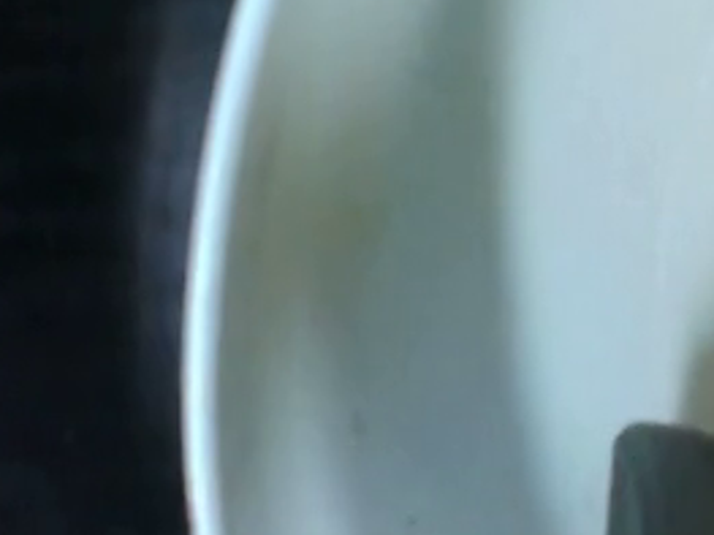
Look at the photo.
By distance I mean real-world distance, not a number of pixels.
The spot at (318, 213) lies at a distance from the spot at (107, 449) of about 2 cm.
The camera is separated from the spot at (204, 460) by 11 cm.
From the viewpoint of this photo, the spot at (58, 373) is 11 cm away.
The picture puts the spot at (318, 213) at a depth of 11 cm.
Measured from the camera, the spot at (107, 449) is 12 cm away.
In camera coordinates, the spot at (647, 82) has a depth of 11 cm.
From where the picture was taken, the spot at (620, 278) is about 11 cm away.
